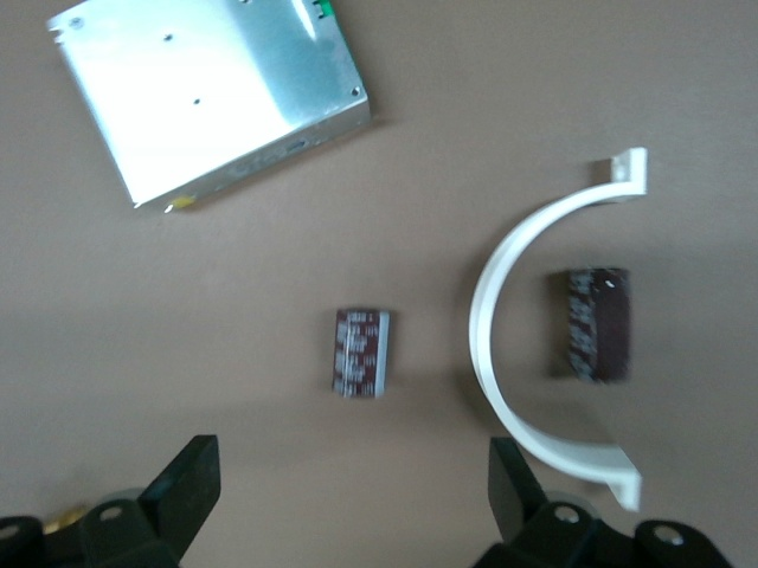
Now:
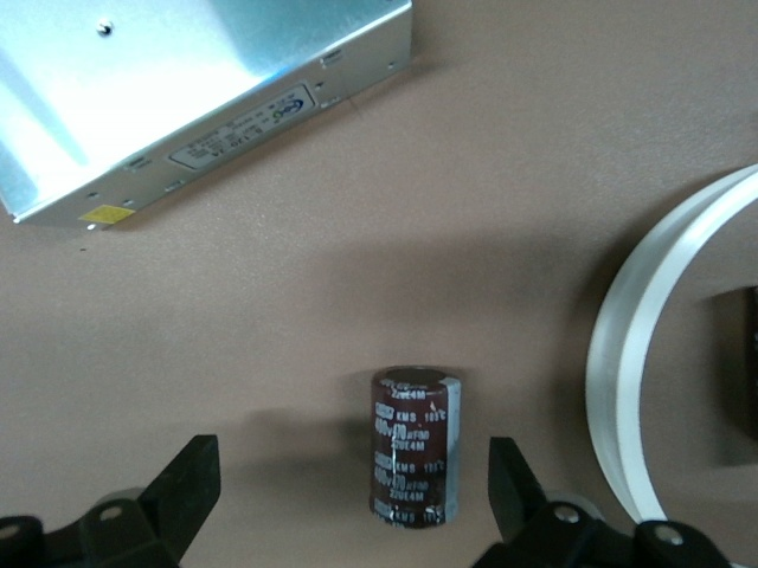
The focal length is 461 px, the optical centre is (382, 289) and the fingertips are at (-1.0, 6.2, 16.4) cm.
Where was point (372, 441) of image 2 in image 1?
[335, 347]
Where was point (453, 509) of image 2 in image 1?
[380, 391]
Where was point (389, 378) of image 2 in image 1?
[346, 309]
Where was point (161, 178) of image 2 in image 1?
[216, 182]
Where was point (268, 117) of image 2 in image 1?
[283, 151]
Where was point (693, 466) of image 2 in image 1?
[533, 380]
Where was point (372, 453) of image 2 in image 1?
[335, 354]
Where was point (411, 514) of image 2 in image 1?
[354, 389]
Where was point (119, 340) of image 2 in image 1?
[178, 282]
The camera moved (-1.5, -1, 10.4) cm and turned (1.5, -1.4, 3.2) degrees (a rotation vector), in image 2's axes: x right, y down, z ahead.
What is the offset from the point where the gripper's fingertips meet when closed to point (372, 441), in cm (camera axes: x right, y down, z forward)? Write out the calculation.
In image 1: (335, 347)
Lens distortion: small
Corrected for the turn = (335, 347) rotated by (-1.5, 1.4, -3.2) degrees = (350, 361)
Disparity in y = 361 − 441 = -80 px
Pixels from centre = 361 − 289 = 72 px
Depth = (focal length × move down − pixels from centre × move ahead) ÷ disparity = (461 × (-1) − 72 × 10.4) ÷ (-80) = (-461 − 748.8) ÷ (-80) = -1209.8 ÷ (-80) = 15.1 cm
Right of the camera = (x − centre x) × depth ÷ focal length = (372 − 382) × 15.1 ÷ 461 = -0.3 cm
Down from the camera = (y − centre y) × depth ÷ focal length = (441 − 289) × 15.1 ÷ 461 = 5.0 cm
Offset = (right, down, depth) − fingertips = (-0.3, 5.0, 15.1) − (-1.0, 6.2, 16.4) = (0.7, -1.2, -1.3) cm
Between the fingers? maybe
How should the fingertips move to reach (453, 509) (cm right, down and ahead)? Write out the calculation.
In image 1: (380, 391)
Lens distortion: small
Corrected for the turn = (380, 391) rotated by (-1.5, 1.4, -3.2) degrees = (397, 403)
Disparity in y = 403 − 509 = -106 px
Pixels from centre = 403 − 289 = 114 px
Depth = (focal length × move down − pixels from centre × move ahead) ÷ disparity = (461 × (-1) − 114 × 10.4) ÷ (-106) = (-461 − 1185.6) ÷ (-106) = -1646.6 ÷ (-106) = 15.5 cm
Right of the camera = (x − centre x) × depth ÷ focal length = (453 − 382) × 15.5 ÷ 461 = 2.4 cm
Down from the camera = (y − centre y) × depth ÷ focal length = (509 − 289) × 15.5 ÷ 461 = 7.4 cm
Offset = (right, down, depth) − fingertips = (2.4, 7.4, 15.5) − (-1.0, 6.2, 16.4) = (3.4, 1.2, -0.9) cm
Between the fingers? maybe
